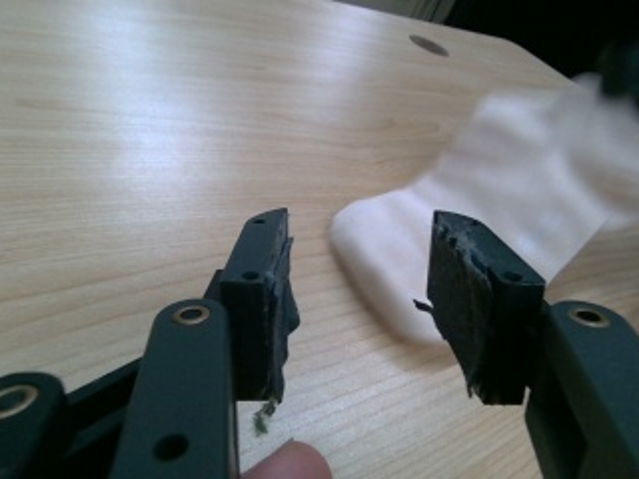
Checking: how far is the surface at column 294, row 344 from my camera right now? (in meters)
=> The surface at column 294, row 344 is at a depth of 0.143 meters.
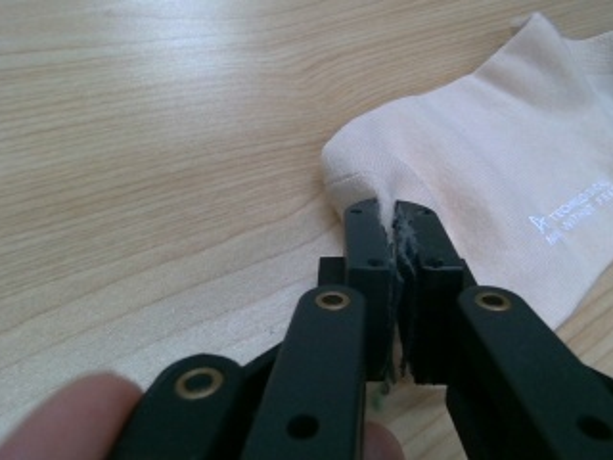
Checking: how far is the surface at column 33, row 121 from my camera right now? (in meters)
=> The surface at column 33, row 121 is at a depth of 0.125 meters.
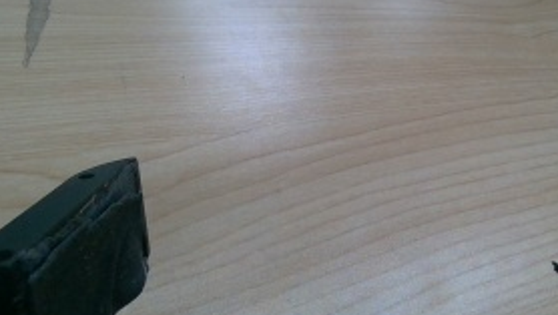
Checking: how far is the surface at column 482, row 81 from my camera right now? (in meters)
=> The surface at column 482, row 81 is at a depth of 0.208 meters.
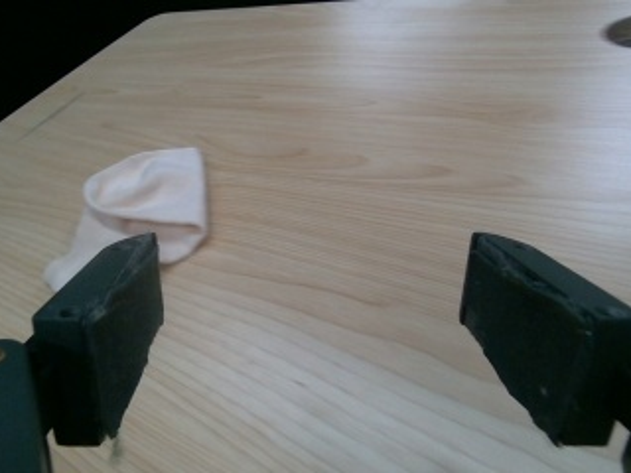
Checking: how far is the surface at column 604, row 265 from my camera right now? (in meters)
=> The surface at column 604, row 265 is at a depth of 0.187 meters.
